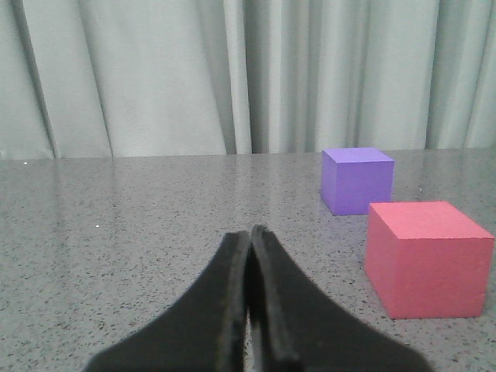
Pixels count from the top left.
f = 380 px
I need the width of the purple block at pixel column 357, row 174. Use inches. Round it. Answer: To fit around the purple block at pixel column 357, row 174, the fingers should spread 3 in.
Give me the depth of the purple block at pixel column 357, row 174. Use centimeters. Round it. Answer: The estimated depth of the purple block at pixel column 357, row 174 from the camera is 40 cm.
